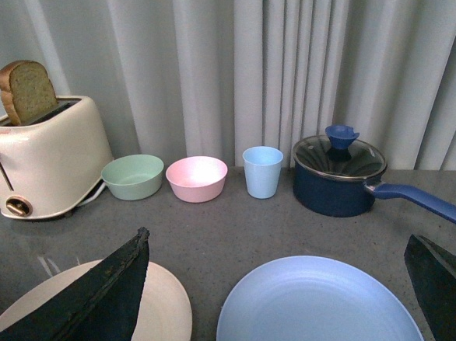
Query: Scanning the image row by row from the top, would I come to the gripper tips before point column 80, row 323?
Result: yes
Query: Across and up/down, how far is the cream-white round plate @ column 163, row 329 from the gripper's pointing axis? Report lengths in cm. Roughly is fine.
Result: 11 to the left / 26 down
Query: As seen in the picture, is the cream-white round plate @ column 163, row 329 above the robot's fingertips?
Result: no
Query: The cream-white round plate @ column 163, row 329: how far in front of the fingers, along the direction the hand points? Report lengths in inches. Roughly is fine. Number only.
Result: 6
